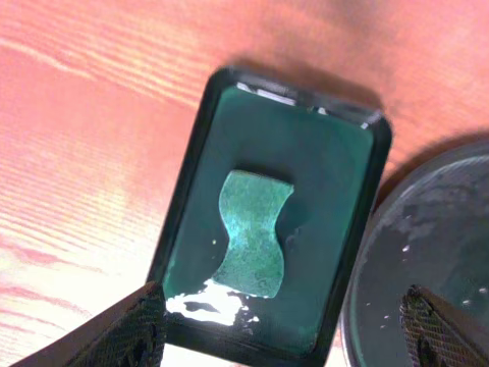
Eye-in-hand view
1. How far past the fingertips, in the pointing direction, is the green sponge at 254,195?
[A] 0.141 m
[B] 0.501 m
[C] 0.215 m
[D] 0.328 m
[C] 0.215 m
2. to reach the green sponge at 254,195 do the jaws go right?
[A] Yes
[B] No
[B] No
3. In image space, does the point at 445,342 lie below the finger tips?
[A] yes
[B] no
[A] yes
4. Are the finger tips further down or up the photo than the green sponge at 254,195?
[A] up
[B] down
[B] down
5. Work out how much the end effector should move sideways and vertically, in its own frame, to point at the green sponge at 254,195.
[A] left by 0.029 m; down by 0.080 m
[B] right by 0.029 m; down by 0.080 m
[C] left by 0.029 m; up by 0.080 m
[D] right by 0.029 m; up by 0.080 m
[A] left by 0.029 m; down by 0.080 m
